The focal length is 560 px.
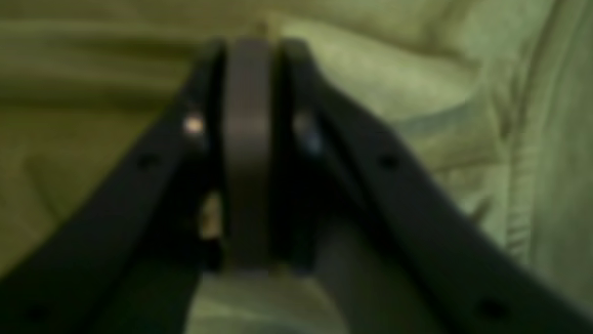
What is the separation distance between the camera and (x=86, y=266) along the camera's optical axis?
6.5cm

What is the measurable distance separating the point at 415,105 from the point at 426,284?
3.43 inches

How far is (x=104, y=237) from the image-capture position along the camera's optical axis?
0.227ft

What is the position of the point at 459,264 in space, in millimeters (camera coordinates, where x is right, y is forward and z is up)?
(18, 66, -11)

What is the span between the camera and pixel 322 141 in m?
0.09

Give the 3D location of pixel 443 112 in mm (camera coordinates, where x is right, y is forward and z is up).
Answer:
(38, 147, 15)

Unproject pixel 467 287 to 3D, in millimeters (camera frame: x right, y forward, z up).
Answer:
(18, 63, -13)

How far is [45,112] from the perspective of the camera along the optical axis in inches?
6.06

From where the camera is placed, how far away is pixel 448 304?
0.202ft

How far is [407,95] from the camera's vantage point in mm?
144

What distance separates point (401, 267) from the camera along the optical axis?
7.0 cm

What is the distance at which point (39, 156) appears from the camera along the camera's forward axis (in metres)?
0.15

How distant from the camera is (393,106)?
0.14m
